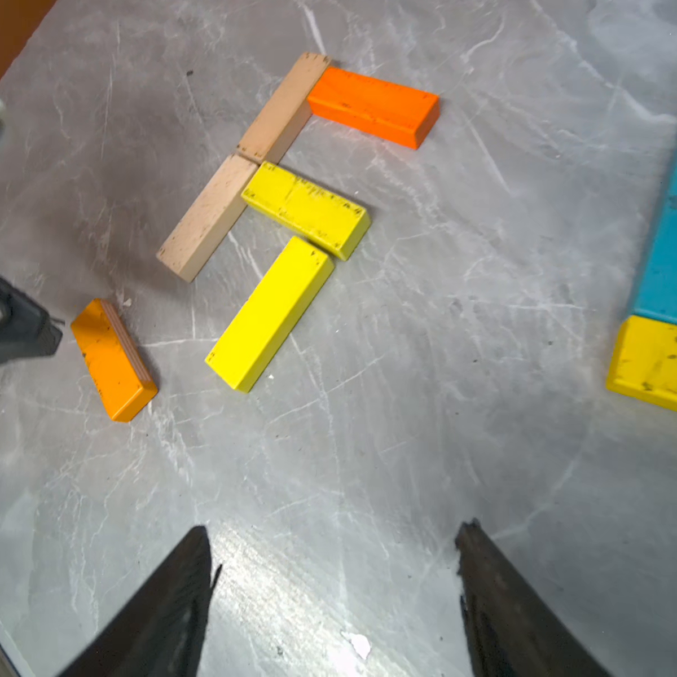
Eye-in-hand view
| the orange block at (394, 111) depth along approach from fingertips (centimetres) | 21 |
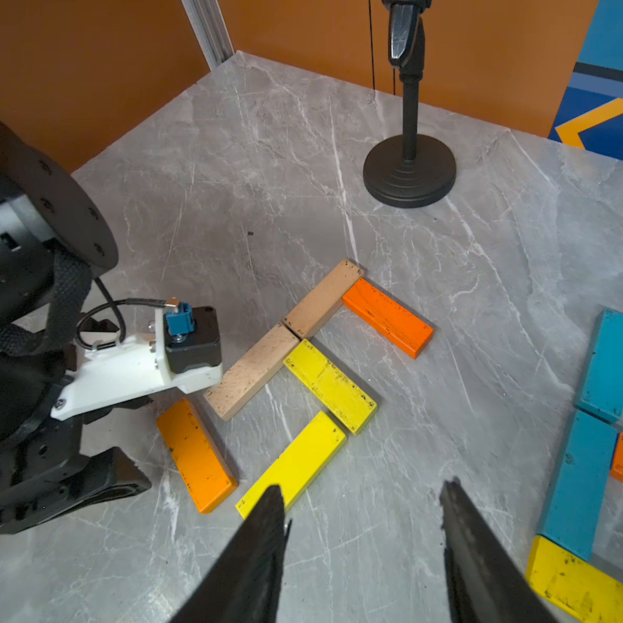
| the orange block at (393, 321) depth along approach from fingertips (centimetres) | 22 |
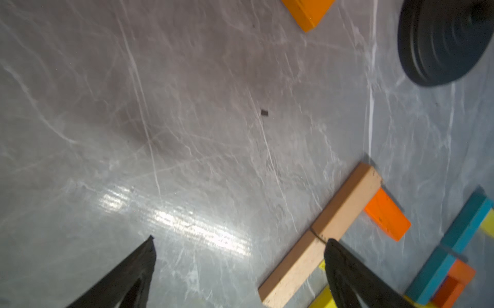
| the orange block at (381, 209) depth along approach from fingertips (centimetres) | 9 |
